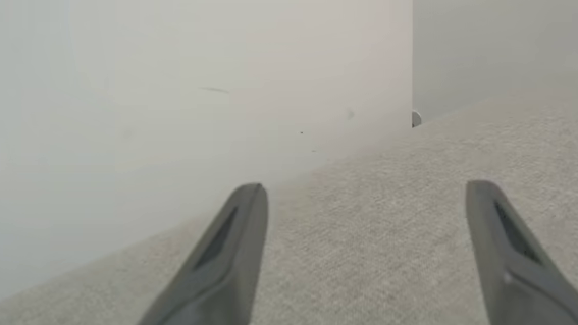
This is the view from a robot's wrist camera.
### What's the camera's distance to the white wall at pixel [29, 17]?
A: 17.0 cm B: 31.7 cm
B

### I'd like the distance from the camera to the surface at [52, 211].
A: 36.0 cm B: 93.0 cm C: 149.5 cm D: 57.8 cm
A

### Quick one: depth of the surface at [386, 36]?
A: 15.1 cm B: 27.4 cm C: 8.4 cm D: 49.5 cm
D

